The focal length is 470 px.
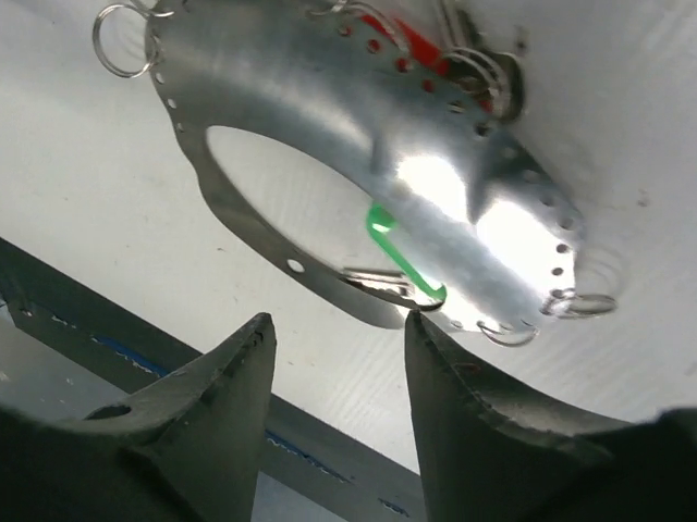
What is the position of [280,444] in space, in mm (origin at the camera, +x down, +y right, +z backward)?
(132, -49, -337)

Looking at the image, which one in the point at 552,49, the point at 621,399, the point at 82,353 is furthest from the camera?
the point at 82,353

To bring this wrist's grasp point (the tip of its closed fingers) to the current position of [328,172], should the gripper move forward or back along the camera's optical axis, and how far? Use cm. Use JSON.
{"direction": "forward", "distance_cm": 2.2}

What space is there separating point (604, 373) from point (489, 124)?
113 millimetres

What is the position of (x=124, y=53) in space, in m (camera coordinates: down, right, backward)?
(-0.078, -0.085, -0.176)

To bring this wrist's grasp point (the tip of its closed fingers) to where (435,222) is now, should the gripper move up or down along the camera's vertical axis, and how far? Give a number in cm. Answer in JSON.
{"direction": "up", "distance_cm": 3.2}

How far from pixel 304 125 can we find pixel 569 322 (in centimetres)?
12.0

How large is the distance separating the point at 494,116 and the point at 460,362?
2.95 inches

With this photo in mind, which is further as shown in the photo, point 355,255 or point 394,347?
point 394,347

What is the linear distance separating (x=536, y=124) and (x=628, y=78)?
2.4cm

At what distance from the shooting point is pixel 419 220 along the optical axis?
162mm

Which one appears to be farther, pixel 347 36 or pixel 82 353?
pixel 82 353

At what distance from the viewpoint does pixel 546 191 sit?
0.145 m

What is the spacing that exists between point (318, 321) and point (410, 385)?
3.91 inches

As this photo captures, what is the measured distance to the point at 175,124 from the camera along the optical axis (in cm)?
18.6

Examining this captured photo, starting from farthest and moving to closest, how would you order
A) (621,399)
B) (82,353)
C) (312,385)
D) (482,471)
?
(82,353)
(312,385)
(621,399)
(482,471)

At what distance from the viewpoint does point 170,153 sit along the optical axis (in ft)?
0.652

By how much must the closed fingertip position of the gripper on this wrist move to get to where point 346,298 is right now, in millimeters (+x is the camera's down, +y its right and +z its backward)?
(-2, 2, -62)

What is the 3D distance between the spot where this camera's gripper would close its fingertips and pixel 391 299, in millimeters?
55

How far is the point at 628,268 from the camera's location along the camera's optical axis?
0.153 m

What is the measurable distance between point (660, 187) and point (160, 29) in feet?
0.553

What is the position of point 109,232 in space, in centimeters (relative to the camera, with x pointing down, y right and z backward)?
(-1.6, -13.0, -25.4)

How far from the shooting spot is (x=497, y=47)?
12.7 cm

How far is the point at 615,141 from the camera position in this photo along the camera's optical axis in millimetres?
131

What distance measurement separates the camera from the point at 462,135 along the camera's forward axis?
14.0cm

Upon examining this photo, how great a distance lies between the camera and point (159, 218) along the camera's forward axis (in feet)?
0.750
